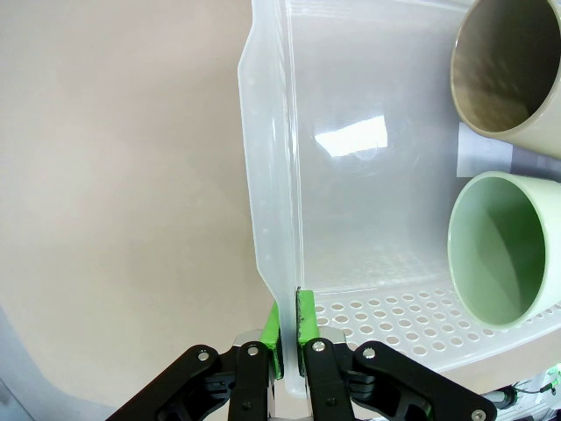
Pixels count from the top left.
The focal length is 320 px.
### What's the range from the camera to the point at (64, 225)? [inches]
9.5in.

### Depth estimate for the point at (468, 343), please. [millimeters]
151mm.

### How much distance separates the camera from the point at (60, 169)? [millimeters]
222mm.

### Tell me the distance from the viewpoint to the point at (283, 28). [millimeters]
166mm.

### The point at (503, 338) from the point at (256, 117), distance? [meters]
0.186m.

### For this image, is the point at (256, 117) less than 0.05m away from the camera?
No.

